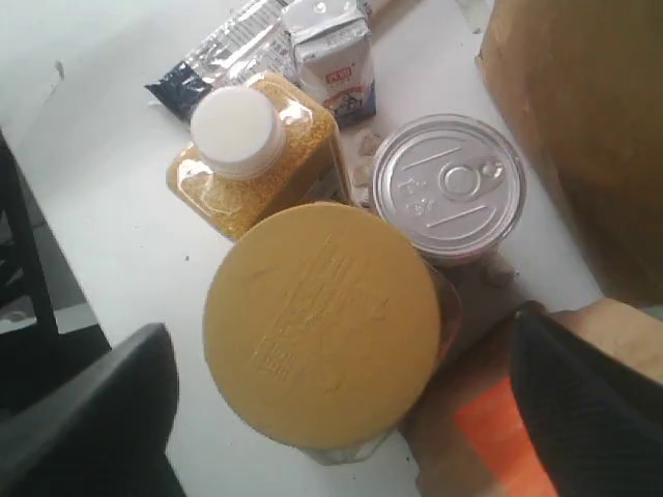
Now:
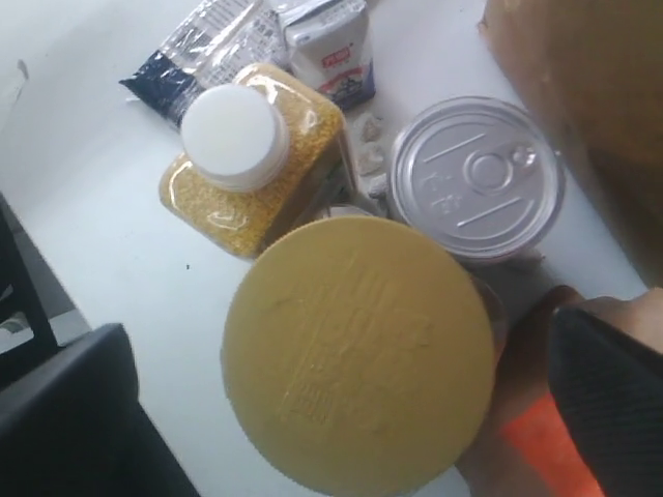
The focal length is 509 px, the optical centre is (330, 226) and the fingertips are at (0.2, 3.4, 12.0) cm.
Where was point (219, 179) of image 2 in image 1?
[218, 166]
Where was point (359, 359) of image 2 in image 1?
[322, 327]
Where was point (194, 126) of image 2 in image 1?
[201, 117]
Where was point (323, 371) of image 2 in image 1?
[289, 335]
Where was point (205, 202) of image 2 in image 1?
[206, 188]
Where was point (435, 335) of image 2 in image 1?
[390, 311]
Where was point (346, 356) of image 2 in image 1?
[311, 324]
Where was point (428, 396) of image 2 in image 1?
[378, 362]
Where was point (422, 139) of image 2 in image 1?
[402, 148]
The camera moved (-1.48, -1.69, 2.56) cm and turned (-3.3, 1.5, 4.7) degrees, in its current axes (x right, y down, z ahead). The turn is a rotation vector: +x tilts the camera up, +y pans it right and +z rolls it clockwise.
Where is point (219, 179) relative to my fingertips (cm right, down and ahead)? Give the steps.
Same point in image 1: (218, 166)
Lens distortion: small
With the camera's turn undone = (218, 166) rotated by (3.3, -1.5, -4.7) degrees = (197, 146)
Disparity in y = 146 − 179 = -33 px
Pixels from centre = 146 − 226 = -80 px
Depth = (focal length × move down − pixels from centre × move ahead) ÷ disparity = (509 × (-1.69) − (-80) × 2.56) ÷ (-33) = (-860.21 − (-204.8)) ÷ (-33) = -655.41 ÷ (-33) = 19.9 cm
Right of the camera = (x − centre x) × depth ÷ focal length = (219 − 330) × 19.9 ÷ 509 = -4.3 cm
Down from the camera = (y − centre y) × depth ÷ focal length = (179 − 226) × 19.9 ÷ 509 = -1.8 cm
From the fingertips = (right, down, depth) − fingertips = (-4.3, -1.8, 19.9) − (0.2, 3.4, 12.0) = (-4.5, -5.2, 7.9) cm
Between the fingers? no
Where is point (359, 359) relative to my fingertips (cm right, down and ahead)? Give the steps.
Same point in image 1: (322, 327)
Lens distortion: small
With the camera's turn undone = (322, 327) rotated by (3.3, -1.5, -4.7) degrees = (316, 298)
Disparity in y = 298 − 359 = -61 px
Pixels from centre = 298 − 226 = 72 px
Depth = (focal length × move down − pixels from centre × move ahead) ÷ disparity = (509 × (-1.69) − 72 × 2.56) ÷ (-61) = (-860.21 − 184.32) ÷ (-61) = -1044.53 ÷ (-61) = 17.1 cm
Right of the camera = (x − centre x) × depth ÷ focal length = (359 − 330) × 17.1 ÷ 509 = 1.0 cm
Down from the camera = (y − centre y) × depth ÷ focal length = (359 − 226) × 17.1 ÷ 509 = 4.5 cm
From the fingertips = (right, down, depth) − fingertips = (1.0, 4.5, 17.1) − (0.2, 3.4, 12.0) = (0.8, 1.1, 5.1) cm
Between the fingers? no
